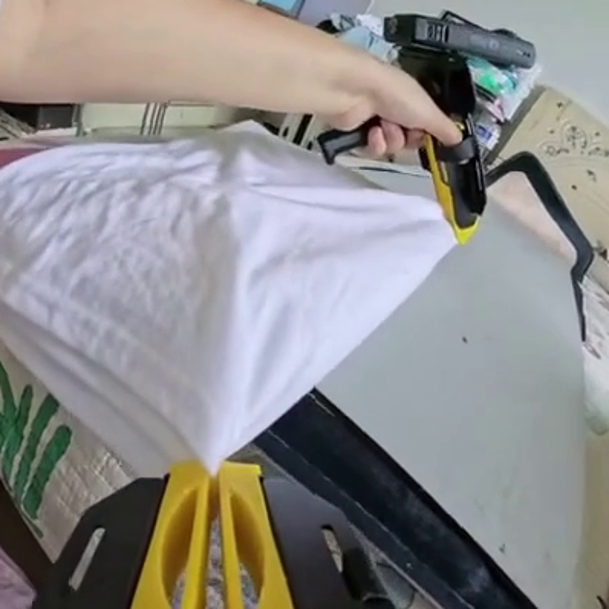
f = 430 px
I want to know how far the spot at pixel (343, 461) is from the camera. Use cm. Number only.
20.7
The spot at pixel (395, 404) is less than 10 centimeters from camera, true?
No.
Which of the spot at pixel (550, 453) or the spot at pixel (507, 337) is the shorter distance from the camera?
spot at pixel (550, 453)
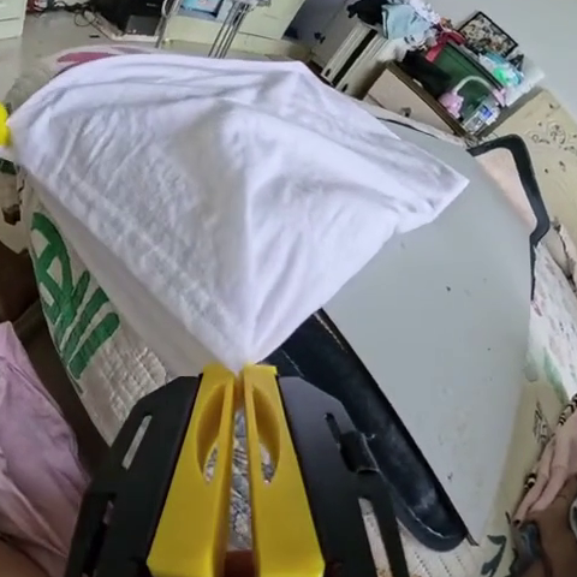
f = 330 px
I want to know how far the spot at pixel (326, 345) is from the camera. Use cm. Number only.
21.1
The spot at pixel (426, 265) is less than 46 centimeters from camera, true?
Yes.
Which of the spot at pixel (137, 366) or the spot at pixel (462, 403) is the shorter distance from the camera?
spot at pixel (137, 366)
